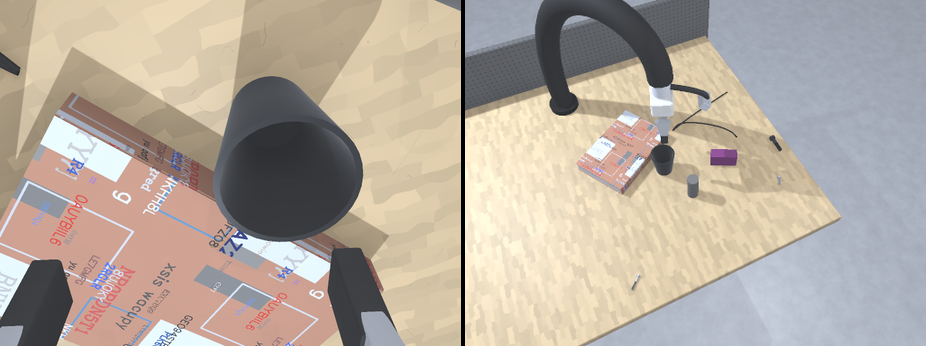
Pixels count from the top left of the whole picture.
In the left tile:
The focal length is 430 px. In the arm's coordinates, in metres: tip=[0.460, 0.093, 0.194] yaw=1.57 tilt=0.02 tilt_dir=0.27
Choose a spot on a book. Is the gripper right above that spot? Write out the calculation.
Book: pixel (155, 246)
Spot straight below the gripper: (206, 101)
Error right in the picture ≈ -0.036 m
Error up in the picture ≈ -0.082 m
Picture right, in the arm's axes = (cos(yaw), sin(yaw)) = (cos(1.57), sin(1.57)) = (0.001, 1.000)
Picture up, in the arm's axes = (-sin(yaw), cos(yaw)) = (-1.000, 0.001)
Move = error right · picture right + error up · picture up = -0.036 · (0.001, 1.000) + (-0.082) · (-1.000, 0.001) = (0.082, -0.036) m
Goal = tip + move = (0.460, 0.093) + (0.082, -0.036) = (0.542, 0.057) m
Length of the move = √(0.082² + (-0.036)²) = 0.090 m
Lined up (within 0.02 m)? 0.090 ≥ 0.02, so no
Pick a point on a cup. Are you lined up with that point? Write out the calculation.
Cup: pixel (283, 165)
Spot straight below the gripper: (206, 101)
Error right in the picture ≈ 0.043 m
Error up in the picture ≈ -0.032 m
Picture right, in the arm's axes = (cos(yaw), sin(yaw)) = (cos(1.57), sin(1.57)) = (0.001, 1.000)
Picture up, in the arm's axes = (-sin(yaw), cos(yaw)) = (-1.000, 0.001)
Move = error right · picture right + error up · picture up = 0.043 · (0.001, 1.000) + (-0.032) · (-1.000, 0.001) = (0.032, 0.043) m
Goal = tip + move = (0.460, 0.093) + (0.032, 0.043) = (0.492, 0.136) m
Length of the move = √(0.032² + 0.043²) = 0.054 m
Lined up (within 0.02 m)? 0.054 ≥ 0.02, so no
